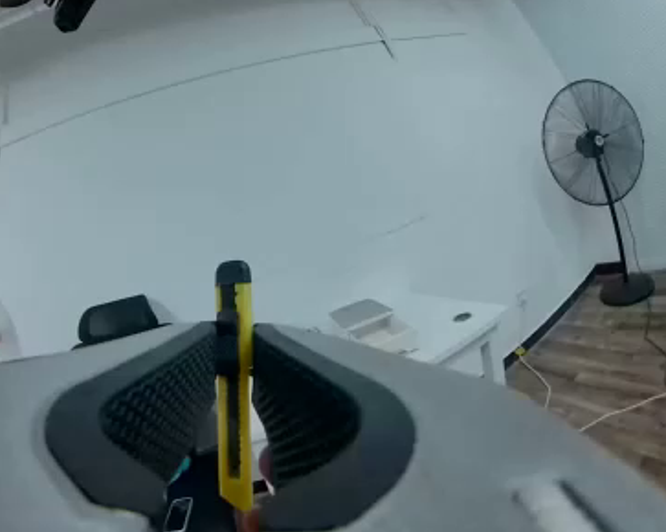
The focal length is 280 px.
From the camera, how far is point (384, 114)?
53.37 inches

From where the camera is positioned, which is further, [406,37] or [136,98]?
[406,37]

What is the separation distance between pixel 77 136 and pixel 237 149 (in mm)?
854

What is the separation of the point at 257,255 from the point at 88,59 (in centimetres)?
146.8

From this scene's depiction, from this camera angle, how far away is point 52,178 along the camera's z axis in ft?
2.781

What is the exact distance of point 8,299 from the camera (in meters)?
0.822

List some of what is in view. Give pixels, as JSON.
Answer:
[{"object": "yellow utility knife", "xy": [233, 406]}]

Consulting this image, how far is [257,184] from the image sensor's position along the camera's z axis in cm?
117.9

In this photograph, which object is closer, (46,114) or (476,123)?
(46,114)

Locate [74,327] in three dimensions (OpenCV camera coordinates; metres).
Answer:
(-1.153, 0.379, 0.961)

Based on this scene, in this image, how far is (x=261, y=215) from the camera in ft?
3.919

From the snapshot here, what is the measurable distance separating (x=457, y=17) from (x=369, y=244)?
1793 mm

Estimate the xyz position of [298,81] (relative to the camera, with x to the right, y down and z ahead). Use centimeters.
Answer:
(-12.8, -92.1, 120.2)

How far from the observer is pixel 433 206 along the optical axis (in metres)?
1.463

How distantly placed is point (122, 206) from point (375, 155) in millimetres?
1263

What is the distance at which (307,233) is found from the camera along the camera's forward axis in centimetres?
126.5

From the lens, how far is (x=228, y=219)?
1150 mm
